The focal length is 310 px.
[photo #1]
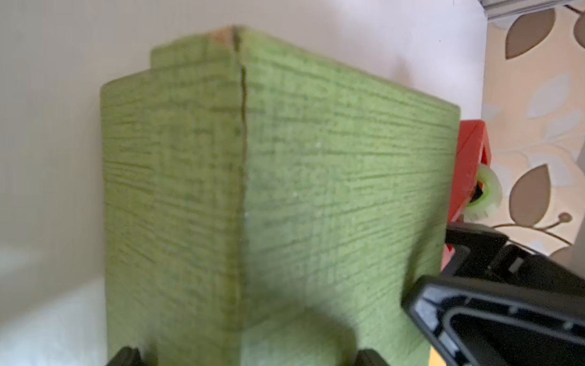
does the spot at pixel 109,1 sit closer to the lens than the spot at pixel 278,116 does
No

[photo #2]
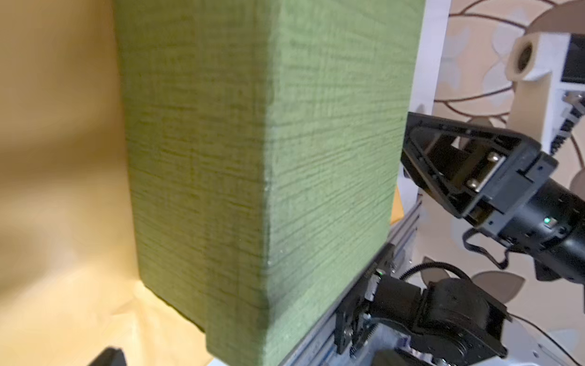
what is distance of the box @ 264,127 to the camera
8.0 cm

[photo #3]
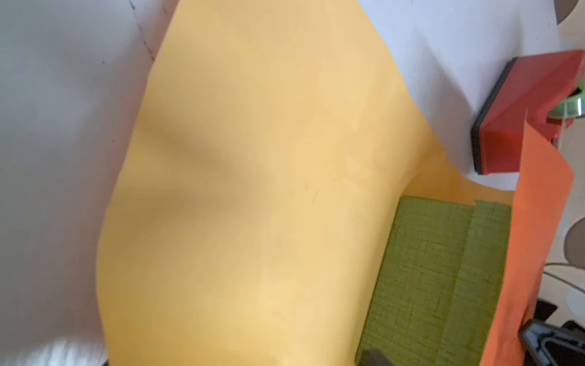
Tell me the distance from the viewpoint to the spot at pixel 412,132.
26.2 cm

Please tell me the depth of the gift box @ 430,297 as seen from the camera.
22.4 cm

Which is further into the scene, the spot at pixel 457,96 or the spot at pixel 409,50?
The spot at pixel 457,96

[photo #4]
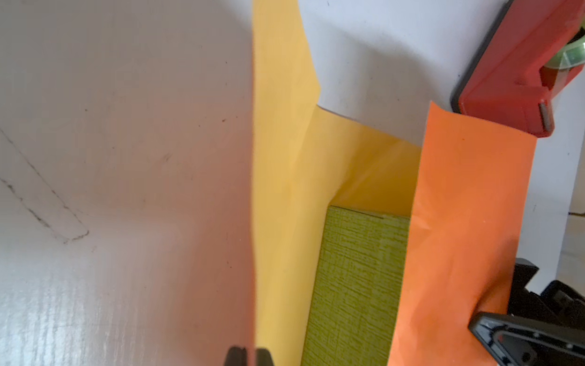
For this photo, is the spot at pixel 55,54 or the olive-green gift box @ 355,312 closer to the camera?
The spot at pixel 55,54

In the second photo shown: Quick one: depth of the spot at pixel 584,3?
54.0 cm

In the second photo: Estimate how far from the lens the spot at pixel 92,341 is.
12.4 cm

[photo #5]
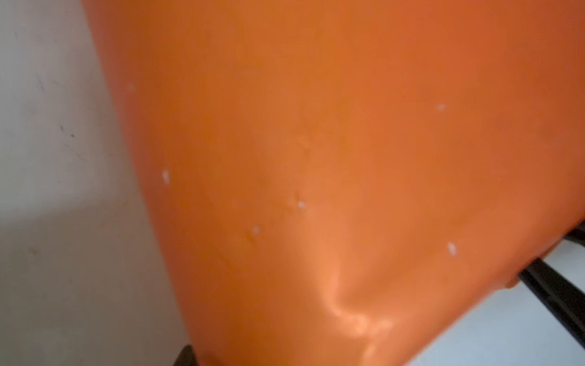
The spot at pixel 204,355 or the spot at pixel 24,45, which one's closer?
The spot at pixel 204,355

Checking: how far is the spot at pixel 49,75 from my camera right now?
9.2 cm

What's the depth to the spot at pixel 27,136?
8.8 cm

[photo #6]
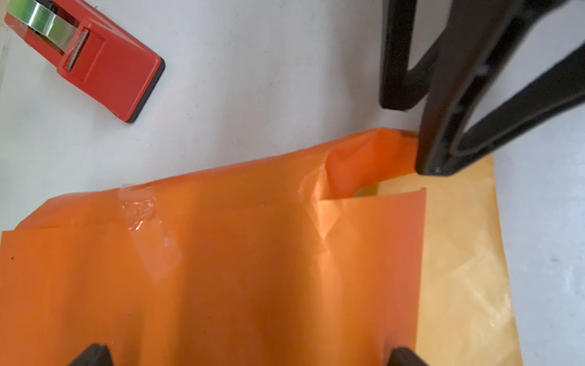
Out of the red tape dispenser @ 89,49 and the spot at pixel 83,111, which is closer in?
The red tape dispenser @ 89,49

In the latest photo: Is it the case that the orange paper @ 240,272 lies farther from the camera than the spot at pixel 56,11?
No

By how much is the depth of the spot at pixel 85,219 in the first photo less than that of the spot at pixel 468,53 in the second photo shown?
52.3 cm

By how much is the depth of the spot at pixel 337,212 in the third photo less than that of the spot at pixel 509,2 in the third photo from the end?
17.7 cm

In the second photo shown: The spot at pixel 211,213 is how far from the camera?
9.3 cm

